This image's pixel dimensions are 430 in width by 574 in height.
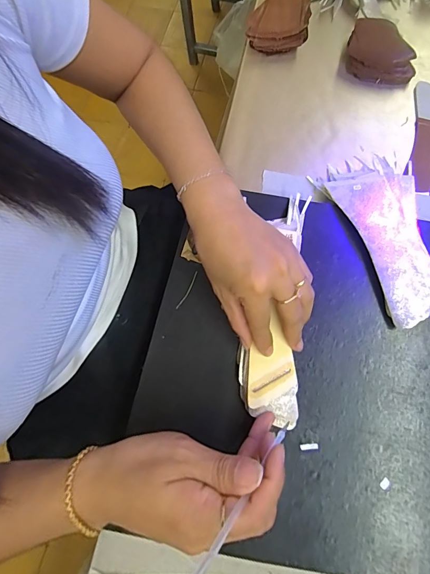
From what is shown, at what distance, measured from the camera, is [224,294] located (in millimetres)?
299

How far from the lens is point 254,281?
26.6 cm

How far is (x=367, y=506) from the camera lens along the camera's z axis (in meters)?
0.324

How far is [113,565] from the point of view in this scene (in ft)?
1.239

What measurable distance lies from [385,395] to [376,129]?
29.9cm

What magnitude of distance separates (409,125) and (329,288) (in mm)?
240

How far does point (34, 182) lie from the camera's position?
20.9cm

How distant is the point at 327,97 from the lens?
401mm

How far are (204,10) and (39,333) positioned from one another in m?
1.601

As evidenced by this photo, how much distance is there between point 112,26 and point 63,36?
0.073 meters

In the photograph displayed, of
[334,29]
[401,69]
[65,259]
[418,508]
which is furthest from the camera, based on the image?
[334,29]

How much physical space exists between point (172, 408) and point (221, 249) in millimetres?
164

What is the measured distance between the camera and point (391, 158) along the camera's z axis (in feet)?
1.199

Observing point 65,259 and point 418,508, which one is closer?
point 65,259

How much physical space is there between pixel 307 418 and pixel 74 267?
233 millimetres

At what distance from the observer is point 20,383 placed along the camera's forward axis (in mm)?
261

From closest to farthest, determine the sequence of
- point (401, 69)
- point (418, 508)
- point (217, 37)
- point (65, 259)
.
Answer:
point (65, 259)
point (418, 508)
point (401, 69)
point (217, 37)

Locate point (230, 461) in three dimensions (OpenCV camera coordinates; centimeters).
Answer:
(1.6, 10.5, 26.6)

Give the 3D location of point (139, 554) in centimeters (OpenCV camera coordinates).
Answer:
(-5.3, 20.9, 37.9)

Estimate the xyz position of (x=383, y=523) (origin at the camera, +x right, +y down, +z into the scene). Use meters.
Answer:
(0.142, 0.180, 0.320)

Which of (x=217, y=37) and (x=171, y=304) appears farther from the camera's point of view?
(x=217, y=37)

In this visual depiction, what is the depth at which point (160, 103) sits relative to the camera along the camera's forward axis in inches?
12.32

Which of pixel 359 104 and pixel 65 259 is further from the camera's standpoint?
pixel 359 104
